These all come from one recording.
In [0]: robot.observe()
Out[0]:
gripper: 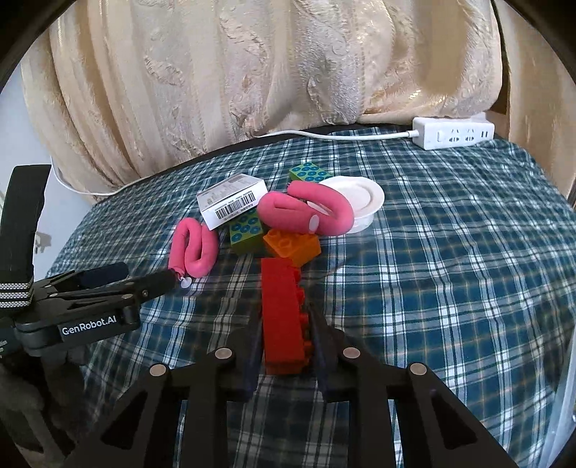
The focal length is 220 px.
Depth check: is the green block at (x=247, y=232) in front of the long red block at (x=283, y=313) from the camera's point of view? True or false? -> false
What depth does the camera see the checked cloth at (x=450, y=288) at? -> ~12.0 cm
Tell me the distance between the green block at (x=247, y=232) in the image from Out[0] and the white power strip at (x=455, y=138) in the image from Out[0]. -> ~33.4 cm
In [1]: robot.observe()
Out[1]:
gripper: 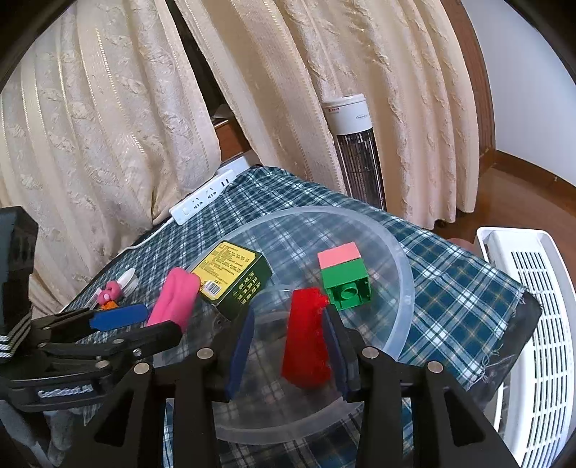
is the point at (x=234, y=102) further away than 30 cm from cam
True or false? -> true
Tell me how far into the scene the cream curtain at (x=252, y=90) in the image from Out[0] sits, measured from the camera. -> ~31.1 cm
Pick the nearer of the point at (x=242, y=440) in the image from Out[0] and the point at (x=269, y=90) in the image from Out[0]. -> the point at (x=242, y=440) in the image from Out[0]
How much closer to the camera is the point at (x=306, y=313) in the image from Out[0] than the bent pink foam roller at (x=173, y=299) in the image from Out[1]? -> 6.2 cm
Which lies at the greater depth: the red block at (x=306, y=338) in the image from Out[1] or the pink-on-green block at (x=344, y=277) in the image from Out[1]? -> the pink-on-green block
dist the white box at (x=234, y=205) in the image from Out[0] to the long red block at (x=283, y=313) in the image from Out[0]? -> ~11.8 cm
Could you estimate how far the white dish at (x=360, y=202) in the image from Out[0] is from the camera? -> ~17.1 cm
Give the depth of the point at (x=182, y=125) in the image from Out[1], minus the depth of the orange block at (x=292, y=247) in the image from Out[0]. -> 21.1 cm
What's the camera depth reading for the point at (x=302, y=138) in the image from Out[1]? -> ~49.8 cm
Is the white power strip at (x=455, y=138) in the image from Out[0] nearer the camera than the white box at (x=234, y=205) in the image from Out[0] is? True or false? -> false
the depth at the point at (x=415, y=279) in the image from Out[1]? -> ~15.5 cm
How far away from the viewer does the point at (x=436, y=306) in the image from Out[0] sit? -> ~11.6 cm
